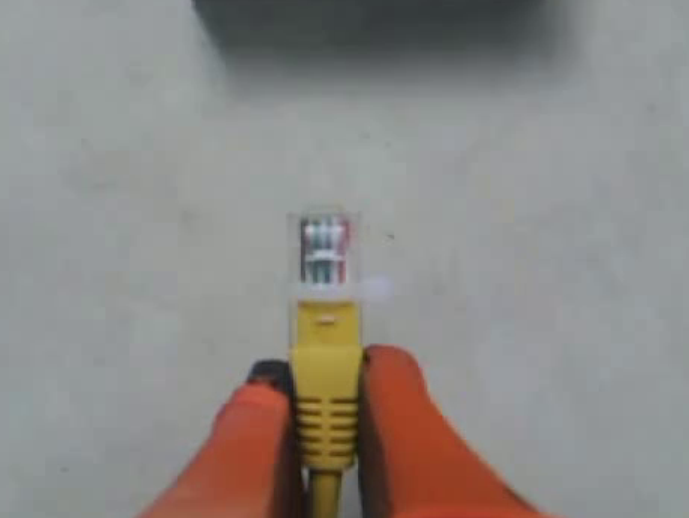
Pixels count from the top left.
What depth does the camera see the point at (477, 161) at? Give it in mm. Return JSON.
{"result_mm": 174}
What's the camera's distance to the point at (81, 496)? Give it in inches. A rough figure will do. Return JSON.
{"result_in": 7}
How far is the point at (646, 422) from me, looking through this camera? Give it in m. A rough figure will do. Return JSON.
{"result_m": 0.19}
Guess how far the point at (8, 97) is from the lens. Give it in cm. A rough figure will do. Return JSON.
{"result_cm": 16}
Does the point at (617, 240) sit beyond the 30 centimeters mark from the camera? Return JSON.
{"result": false}
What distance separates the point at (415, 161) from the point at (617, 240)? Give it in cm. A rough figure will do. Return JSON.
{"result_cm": 5}
